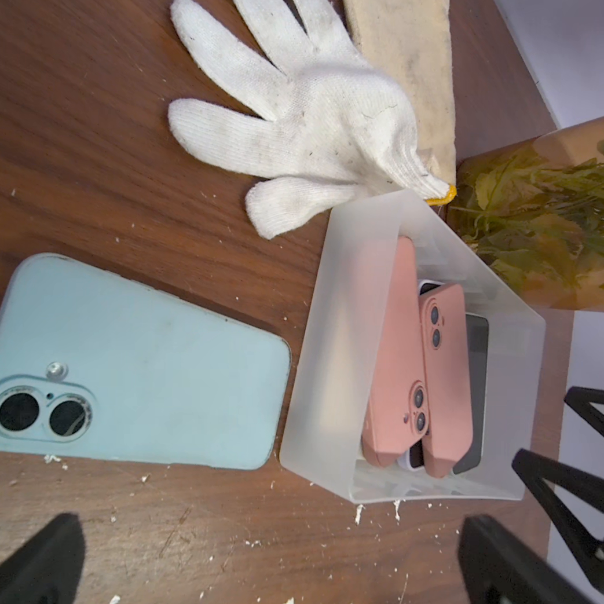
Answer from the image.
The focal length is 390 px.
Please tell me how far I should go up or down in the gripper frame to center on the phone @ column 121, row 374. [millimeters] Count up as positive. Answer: -25
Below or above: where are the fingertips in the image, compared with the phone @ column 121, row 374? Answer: below
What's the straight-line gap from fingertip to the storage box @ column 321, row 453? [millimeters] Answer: 143
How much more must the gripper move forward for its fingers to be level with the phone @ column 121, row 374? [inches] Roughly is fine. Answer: 3
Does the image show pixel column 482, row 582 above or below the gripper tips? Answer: below
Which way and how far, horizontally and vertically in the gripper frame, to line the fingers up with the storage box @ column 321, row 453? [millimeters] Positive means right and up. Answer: [33, -94]
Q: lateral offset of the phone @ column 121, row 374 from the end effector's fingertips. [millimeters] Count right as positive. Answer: -67
